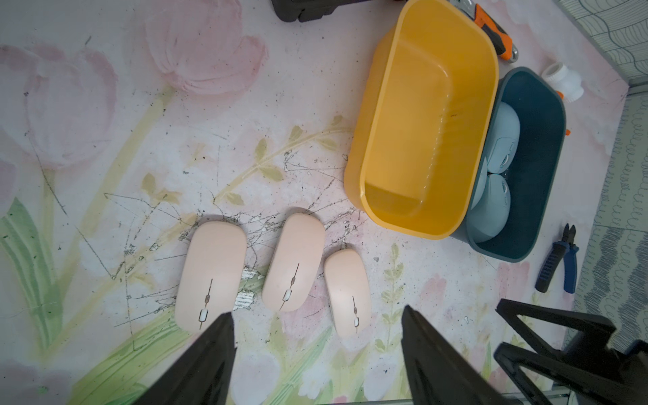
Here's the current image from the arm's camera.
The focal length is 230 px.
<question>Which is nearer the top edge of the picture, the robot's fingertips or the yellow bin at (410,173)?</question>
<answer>the yellow bin at (410,173)</answer>
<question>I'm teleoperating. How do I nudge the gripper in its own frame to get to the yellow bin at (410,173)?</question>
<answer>132mm right, then 32mm down, then 247mm forward</answer>
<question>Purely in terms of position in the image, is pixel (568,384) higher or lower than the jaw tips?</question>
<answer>lower</answer>
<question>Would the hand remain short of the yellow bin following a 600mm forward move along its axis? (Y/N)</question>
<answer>N</answer>
